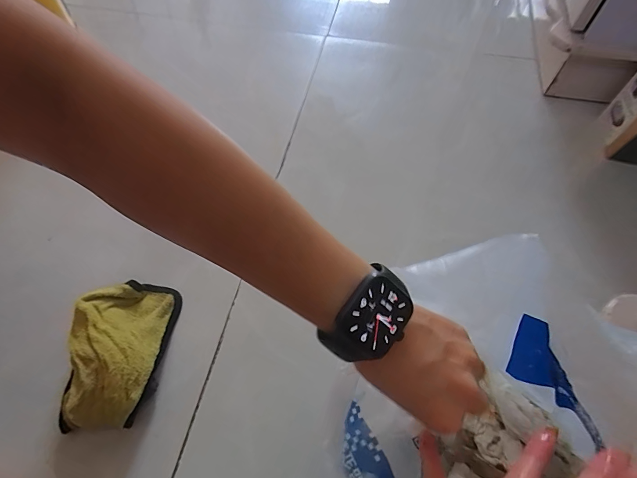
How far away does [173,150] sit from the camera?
0.632 ft

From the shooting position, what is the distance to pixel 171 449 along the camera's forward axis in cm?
35.3

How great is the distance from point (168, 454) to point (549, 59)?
72.9 cm

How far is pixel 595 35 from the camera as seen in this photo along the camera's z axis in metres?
0.491

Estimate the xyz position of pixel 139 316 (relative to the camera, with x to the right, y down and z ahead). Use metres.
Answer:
(-0.204, 0.088, 0.399)

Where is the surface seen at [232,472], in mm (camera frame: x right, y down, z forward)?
(-85, 231, 348)

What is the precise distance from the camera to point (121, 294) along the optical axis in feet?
1.297

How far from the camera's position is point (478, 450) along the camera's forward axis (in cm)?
31.9

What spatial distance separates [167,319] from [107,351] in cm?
7.3

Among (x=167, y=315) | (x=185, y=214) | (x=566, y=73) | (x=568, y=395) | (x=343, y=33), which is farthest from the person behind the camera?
(x=343, y=33)

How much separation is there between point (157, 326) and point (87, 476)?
0.151 meters

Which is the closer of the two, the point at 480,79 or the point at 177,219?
the point at 177,219

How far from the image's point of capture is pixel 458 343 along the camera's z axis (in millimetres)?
231

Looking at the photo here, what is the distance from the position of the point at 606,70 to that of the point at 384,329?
1.919 feet

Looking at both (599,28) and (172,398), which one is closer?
(172,398)

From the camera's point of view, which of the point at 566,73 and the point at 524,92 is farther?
the point at 524,92

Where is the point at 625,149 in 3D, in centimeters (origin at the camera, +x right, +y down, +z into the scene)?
(43.8, -12.8, 50.1)

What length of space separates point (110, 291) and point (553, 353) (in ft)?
1.419

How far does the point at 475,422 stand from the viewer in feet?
1.078

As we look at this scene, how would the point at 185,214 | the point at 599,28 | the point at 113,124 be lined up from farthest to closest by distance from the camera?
the point at 599,28 > the point at 185,214 > the point at 113,124

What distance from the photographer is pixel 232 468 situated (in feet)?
1.148

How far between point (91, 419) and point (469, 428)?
0.358 meters

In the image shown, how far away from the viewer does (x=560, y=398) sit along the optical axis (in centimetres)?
29.7
